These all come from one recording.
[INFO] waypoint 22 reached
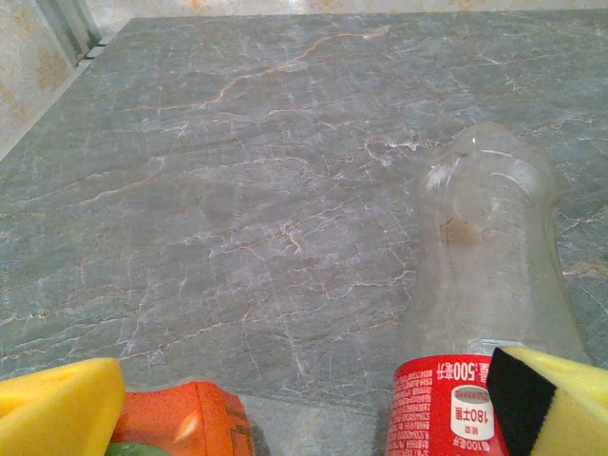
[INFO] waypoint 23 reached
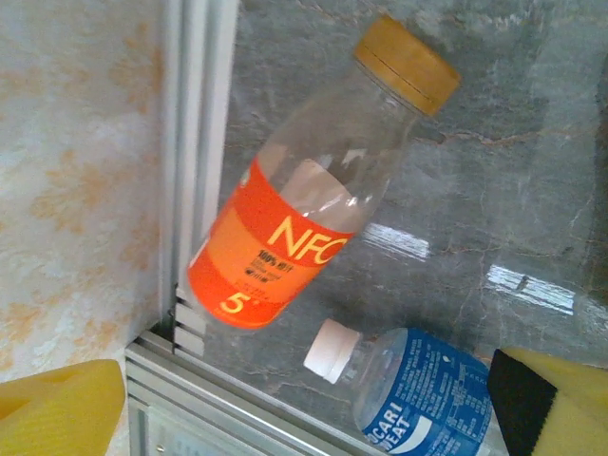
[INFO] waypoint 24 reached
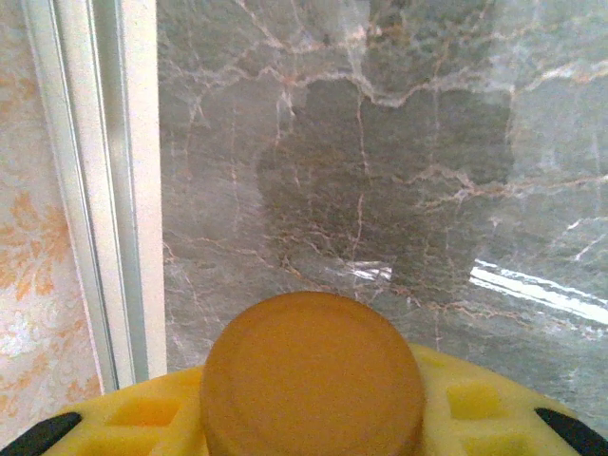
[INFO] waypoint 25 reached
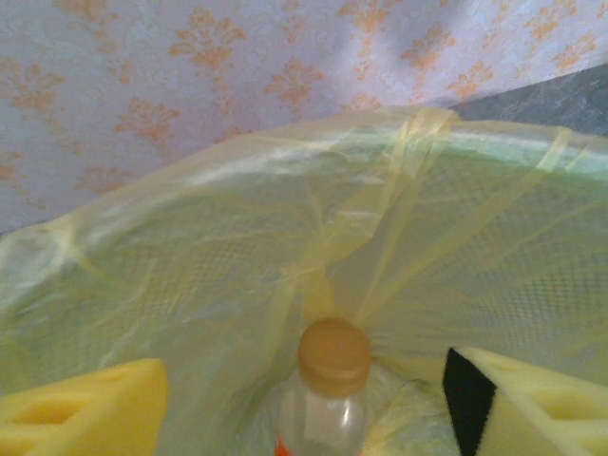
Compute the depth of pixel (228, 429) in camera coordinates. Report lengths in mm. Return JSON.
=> {"value_mm": 262}
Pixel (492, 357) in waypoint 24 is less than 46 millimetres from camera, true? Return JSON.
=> {"value": false}
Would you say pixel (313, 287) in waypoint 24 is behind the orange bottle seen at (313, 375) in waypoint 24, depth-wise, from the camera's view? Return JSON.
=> {"value": true}
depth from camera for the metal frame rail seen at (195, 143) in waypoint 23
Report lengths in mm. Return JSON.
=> {"value_mm": 239}
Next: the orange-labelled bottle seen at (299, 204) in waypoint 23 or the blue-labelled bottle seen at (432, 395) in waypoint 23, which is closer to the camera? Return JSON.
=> {"value": "orange-labelled bottle"}
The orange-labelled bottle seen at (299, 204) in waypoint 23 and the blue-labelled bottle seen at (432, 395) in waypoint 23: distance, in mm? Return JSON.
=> {"value_mm": 110}
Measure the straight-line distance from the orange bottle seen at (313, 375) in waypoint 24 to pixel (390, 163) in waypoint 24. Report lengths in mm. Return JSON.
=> {"value_mm": 46}
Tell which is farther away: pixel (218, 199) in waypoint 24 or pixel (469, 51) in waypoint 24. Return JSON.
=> {"value": "pixel (218, 199) in waypoint 24"}
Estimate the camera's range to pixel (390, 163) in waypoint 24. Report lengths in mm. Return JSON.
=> {"value_mm": 81}
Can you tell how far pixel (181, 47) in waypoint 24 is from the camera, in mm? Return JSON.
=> {"value_mm": 79}
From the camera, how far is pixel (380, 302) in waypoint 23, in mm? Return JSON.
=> {"value_mm": 224}
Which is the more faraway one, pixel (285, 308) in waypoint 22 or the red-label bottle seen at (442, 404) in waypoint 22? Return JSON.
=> {"value": "pixel (285, 308) in waypoint 22"}
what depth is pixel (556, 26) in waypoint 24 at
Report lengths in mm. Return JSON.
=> {"value_mm": 62}
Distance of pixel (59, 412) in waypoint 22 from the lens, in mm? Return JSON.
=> {"value_mm": 72}
